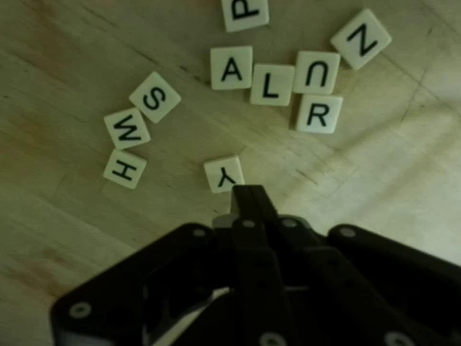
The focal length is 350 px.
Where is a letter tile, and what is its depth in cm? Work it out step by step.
Location: (272, 85)
Edges: (269, 105), (274, 64)
Size in the image = √((274 − 269)² + (105 − 64)²) = 41 px
Real size ≈ 1.9 cm
Depth = focal length × real size / size in the image = 350 × 1.9 / 41 = 16.2 cm
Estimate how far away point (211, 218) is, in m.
0.206
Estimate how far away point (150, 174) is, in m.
0.195
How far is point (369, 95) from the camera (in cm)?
16.8
